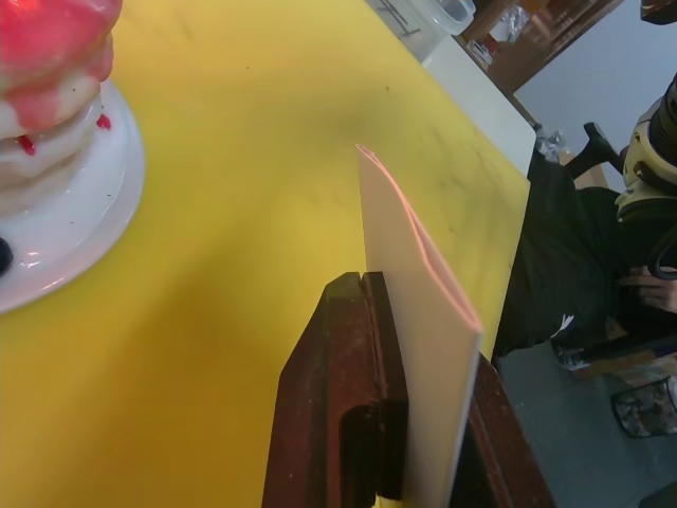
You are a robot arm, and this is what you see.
How far is the point at <129, 316> from where the picture was taken? Tell me briefly. Answer: Roughly 13.2 centimetres from the viewpoint.
How far is the point at <390, 460> from where the picture was taken? Tell me briefly. Answer: Roughly 6.2 centimetres from the viewpoint.
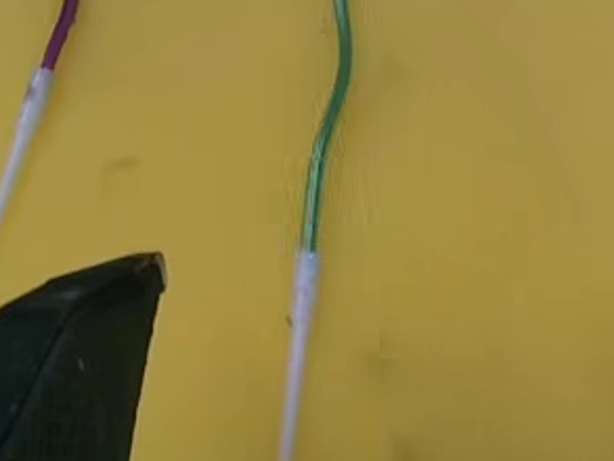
How far is the point at <378, 367> from where the picture was taken? Tell me briefly. Answer: Roughly 17.6 centimetres from the viewpoint.
How far is the point at <321, 369> from where the picture was taken? Tell me briefly. Answer: Roughly 17.6 centimetres from the viewpoint.
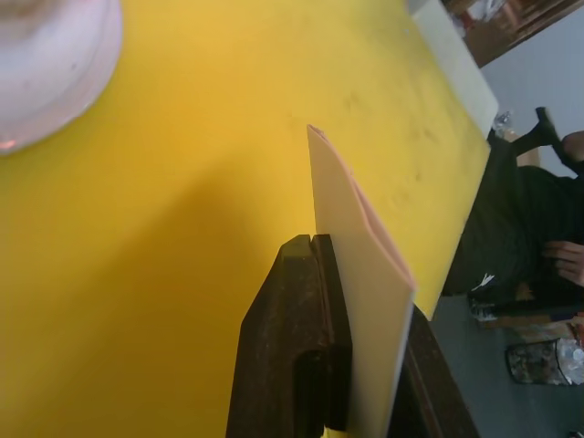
How far is the point at <468, 59> from where the picture was taken? Tell me briefly. Answer: Roughly 51.9 centimetres from the viewpoint.
How far is the point at <314, 302> from where the picture was taken? Tell me briefly. Answer: Roughly 6.6 centimetres from the viewpoint.
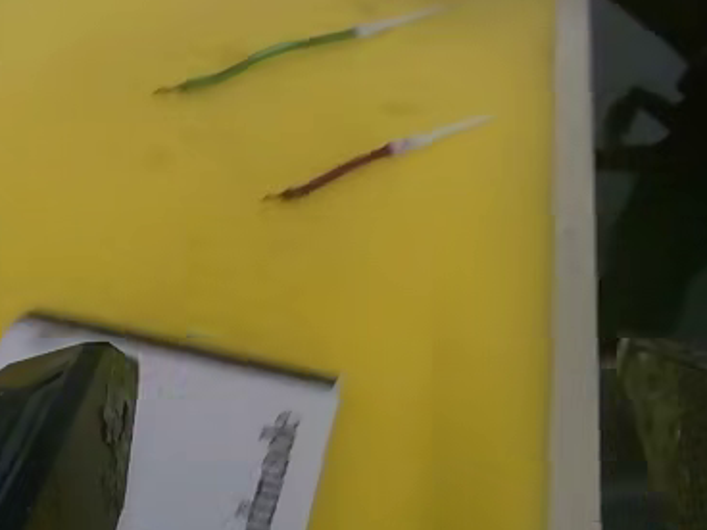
How far is the point at <204, 431> from where the picture was taken? Tell me briefly. Answer: Roughly 18.1 centimetres from the viewpoint.
How far is the point at <588, 104> from where the picture was taken? Tell me briefly. Answer: Roughly 31.4 centimetres from the viewpoint.
